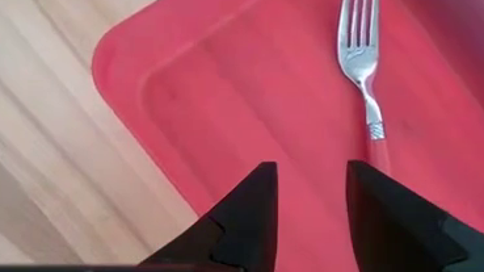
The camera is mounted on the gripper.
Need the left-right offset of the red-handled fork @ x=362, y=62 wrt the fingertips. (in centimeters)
4.0 cm right
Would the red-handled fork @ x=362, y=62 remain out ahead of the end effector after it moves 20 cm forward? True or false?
false
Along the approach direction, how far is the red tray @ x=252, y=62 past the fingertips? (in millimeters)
139 mm
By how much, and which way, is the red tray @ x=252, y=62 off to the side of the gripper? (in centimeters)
2.4 cm left
